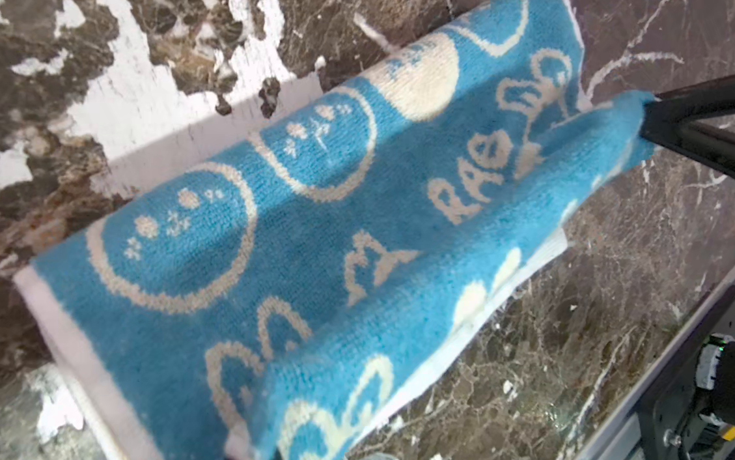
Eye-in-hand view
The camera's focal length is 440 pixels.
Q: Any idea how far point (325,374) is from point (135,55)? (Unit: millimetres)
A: 110 millimetres
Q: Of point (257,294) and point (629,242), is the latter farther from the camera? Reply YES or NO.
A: YES
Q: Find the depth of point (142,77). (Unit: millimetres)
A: 130 millimetres
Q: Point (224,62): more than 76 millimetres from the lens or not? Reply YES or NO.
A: YES
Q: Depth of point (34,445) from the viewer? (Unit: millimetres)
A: 114 millimetres
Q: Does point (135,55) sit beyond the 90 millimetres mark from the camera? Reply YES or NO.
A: YES
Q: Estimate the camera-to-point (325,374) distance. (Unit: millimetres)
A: 111 millimetres
